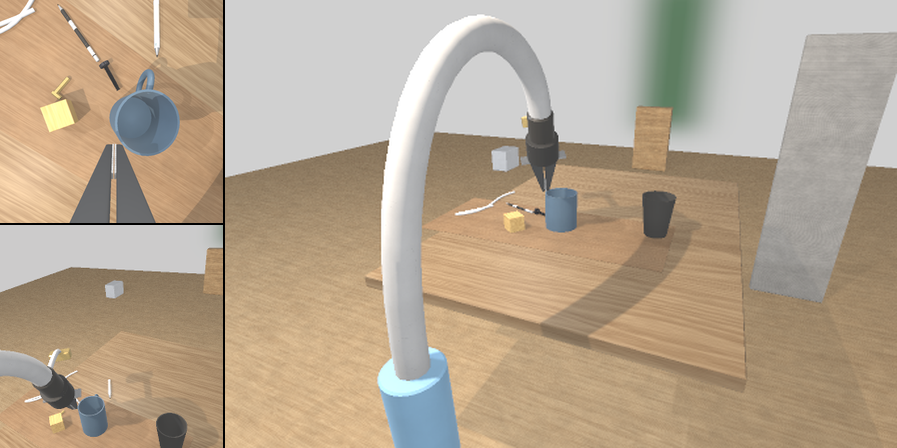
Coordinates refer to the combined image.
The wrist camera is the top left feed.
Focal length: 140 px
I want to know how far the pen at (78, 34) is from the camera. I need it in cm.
The depth is 24.6cm.
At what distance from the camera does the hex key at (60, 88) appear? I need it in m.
0.245m, roughly.
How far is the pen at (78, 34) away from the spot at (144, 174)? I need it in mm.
approx 289mm
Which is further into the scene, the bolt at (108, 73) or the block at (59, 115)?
The bolt is further away.
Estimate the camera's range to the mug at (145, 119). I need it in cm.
Estimated at 26.3cm.
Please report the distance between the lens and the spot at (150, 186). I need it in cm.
27.2cm or so.
